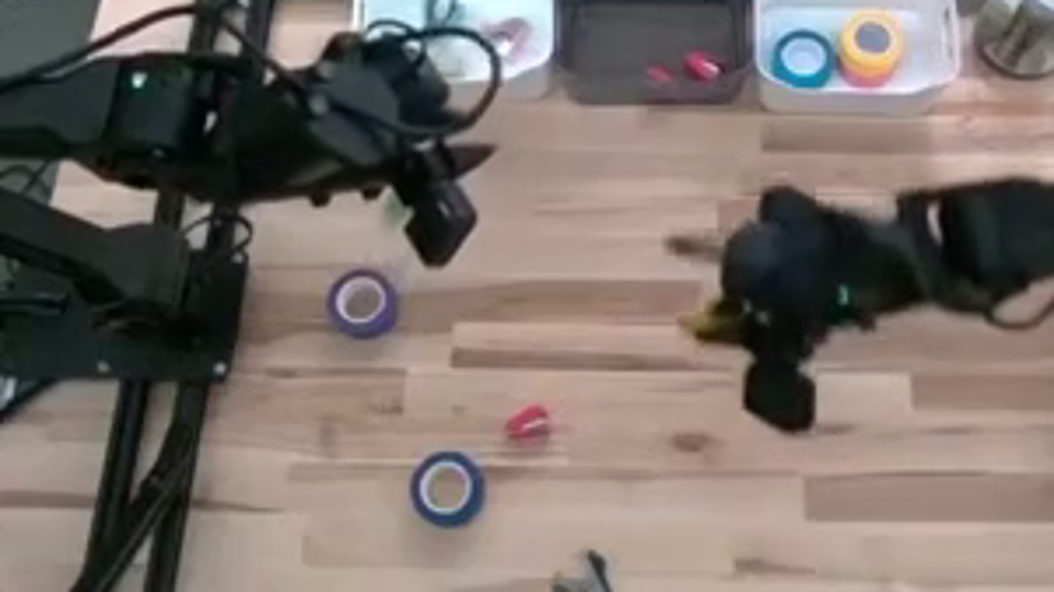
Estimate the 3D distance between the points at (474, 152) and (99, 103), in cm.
25.5
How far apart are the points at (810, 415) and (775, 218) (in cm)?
14.9
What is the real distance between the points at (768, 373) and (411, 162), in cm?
28.7
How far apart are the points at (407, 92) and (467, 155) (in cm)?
10.0
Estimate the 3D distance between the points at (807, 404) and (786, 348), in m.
0.04
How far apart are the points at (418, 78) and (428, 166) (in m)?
0.07
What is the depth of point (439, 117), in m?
0.82
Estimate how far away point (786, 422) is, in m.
0.79
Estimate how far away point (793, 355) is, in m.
0.81
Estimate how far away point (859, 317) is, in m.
0.78
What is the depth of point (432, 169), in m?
0.75
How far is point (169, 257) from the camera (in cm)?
92.0
